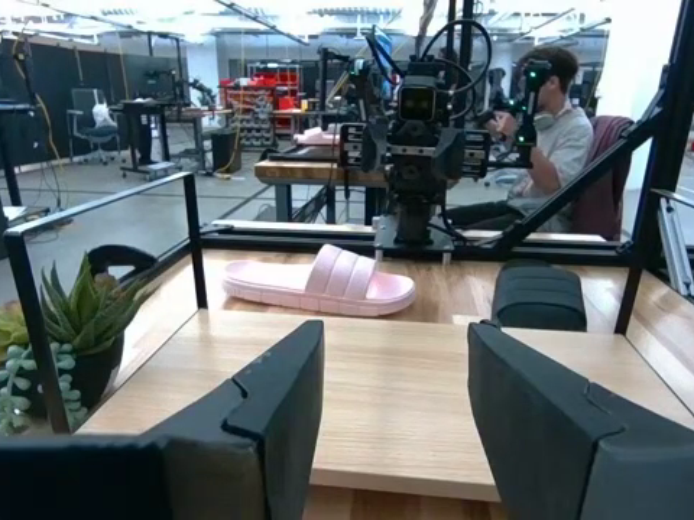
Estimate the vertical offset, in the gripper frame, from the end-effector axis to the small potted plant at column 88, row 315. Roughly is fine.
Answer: You'd move 10 cm down.
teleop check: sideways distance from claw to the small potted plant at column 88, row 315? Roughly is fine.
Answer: 22 cm to the left.
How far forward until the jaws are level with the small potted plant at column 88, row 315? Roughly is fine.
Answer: About 22 cm, forward only.
